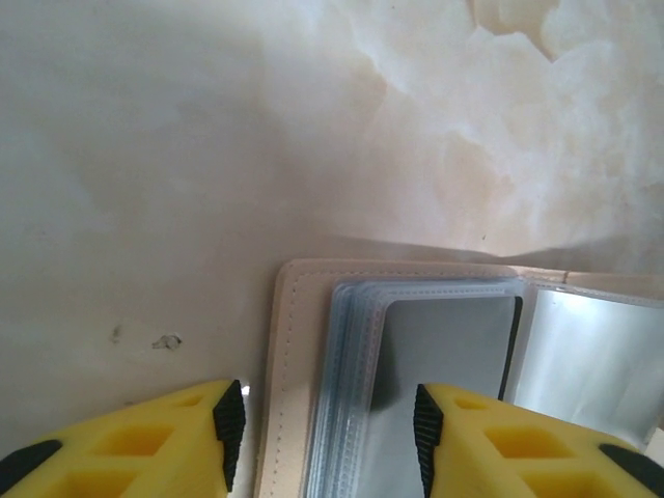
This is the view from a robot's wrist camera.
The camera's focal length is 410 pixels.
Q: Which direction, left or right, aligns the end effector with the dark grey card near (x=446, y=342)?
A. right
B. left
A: A. right
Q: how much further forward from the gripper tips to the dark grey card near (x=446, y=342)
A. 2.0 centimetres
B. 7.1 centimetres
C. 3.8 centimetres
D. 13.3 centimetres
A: A. 2.0 centimetres
